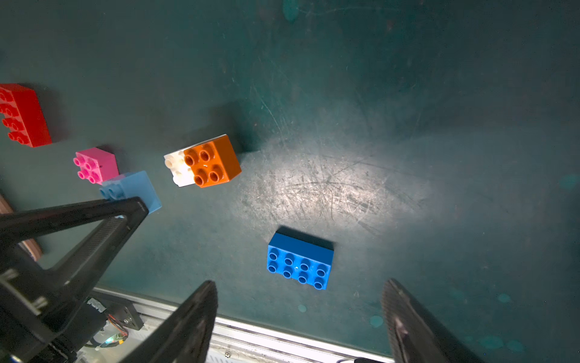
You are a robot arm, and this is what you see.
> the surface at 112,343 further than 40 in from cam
Nope.
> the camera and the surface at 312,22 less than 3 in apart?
Nope.
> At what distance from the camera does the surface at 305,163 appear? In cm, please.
The camera is 18.0 cm from the surface at 305,163.
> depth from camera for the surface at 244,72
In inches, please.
Its depth is about 6.6 in.
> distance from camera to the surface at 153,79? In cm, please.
Estimated at 19.5 cm.
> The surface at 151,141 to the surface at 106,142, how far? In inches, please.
approx 3.0 in
